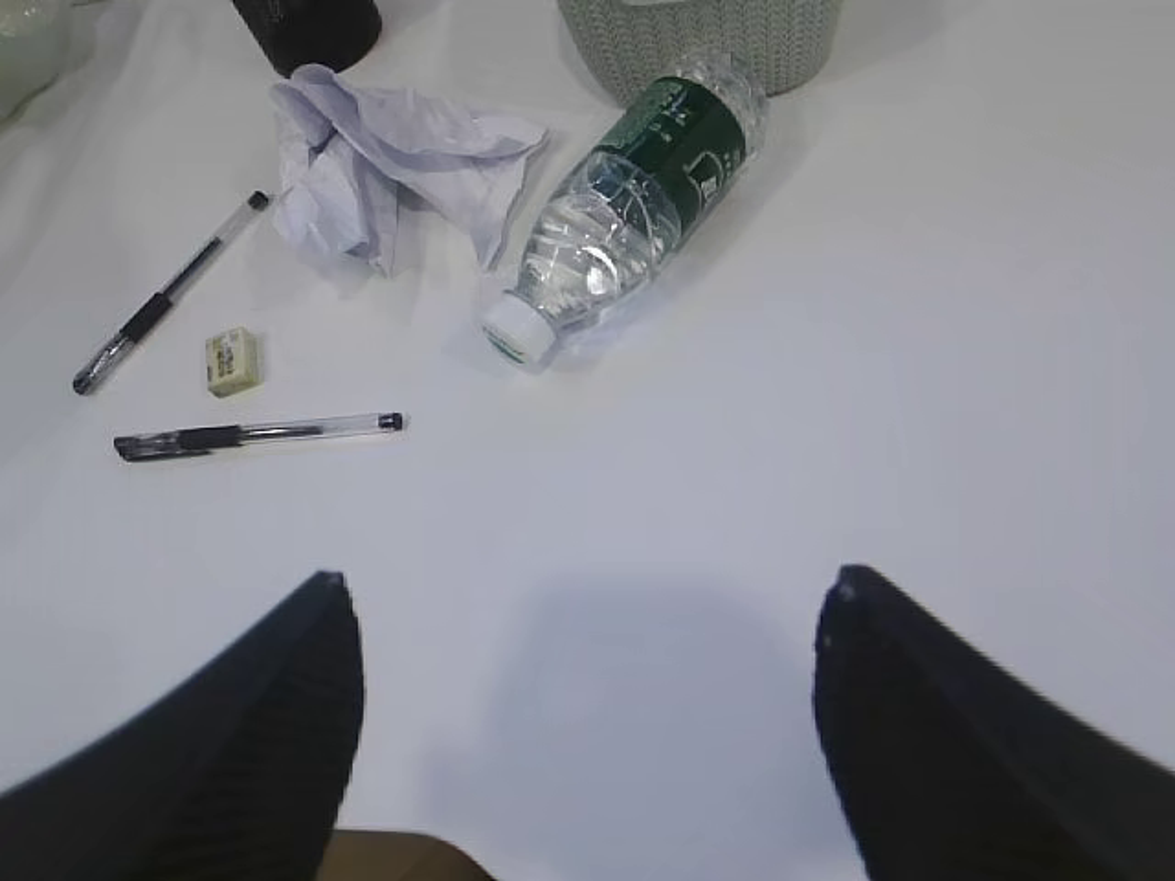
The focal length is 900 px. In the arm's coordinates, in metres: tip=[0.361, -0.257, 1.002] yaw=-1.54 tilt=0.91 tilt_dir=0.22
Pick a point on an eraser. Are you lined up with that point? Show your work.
Eraser: at (228, 360)
Spot straight below the gripper: (725, 756)
Gap right in the picture ≈ -0.235 m
Gap up in the picture ≈ 0.198 m
Picture right, in the arm's axes = (cos(yaw), sin(yaw)) = (cos(-1.54), sin(-1.54)) = (0.031, -1.000)
Picture up, in the arm's axes = (-sin(yaw), cos(yaw)) = (1.000, 0.031)
Move = gap right × picture right + gap up × picture up = -0.235 × (0.031, -1.000) + 0.198 × (1.000, 0.031) = (0.191, 0.241) m
Target = tip + move = (0.361, -0.257) + (0.191, 0.241) = (0.552, -0.016) m
Distance to move = √(0.191² + 0.241²) = 0.308 m
Lined up (within 0.02 m)? 0.308 ≥ 0.02, so no
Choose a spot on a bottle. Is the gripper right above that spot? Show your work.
Bottle: at (623, 211)
Spot straight below the gripper: (725, 756)
Gap right in the picture ≈ -0.023 m
Gap up in the picture ≈ 0.224 m
Picture right, in the arm's axes = (cos(yaw), sin(yaw)) = (cos(-1.54), sin(-1.54)) = (0.031, -1.000)
Picture up, in the arm's axes = (-sin(yaw), cos(yaw)) = (1.000, 0.031)
Move = gap right × picture right + gap up × picture up = -0.023 × (0.031, -1.000) + 0.224 × (1.000, 0.031) = (0.223, 0.030) m
Target = tip + move = (0.361, -0.257) + (0.223, 0.030) = (0.584, -0.227) m
Distance to move = √(0.223² + 0.030²) = 0.225 m
Lined up (within 0.02 m)? 0.225 ≥ 0.02, so no
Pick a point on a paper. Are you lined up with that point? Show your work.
Paper: at (395, 166)
Spot straight below the gripper: (725, 756)
Gap right in the picture ≈ -0.142 m
Gap up in the picture ≈ 0.288 m
Picture right, in the arm's axes = (cos(yaw), sin(yaw)) = (cos(-1.54), sin(-1.54)) = (0.031, -1.000)
Picture up, in the arm's axes = (-sin(yaw), cos(yaw)) = (1.000, 0.031)
Move = gap right × picture right + gap up × picture up = -0.142 × (0.031, -1.000) + 0.288 × (1.000, 0.031) = (0.284, 0.151) m
Target = tip + move = (0.361, -0.257) + (0.284, 0.151) = (0.645, -0.106) m
Distance to move = √(0.284² + 0.151²) = 0.322 m
Lined up (within 0.02 m)? 0.322 ≥ 0.02, so no
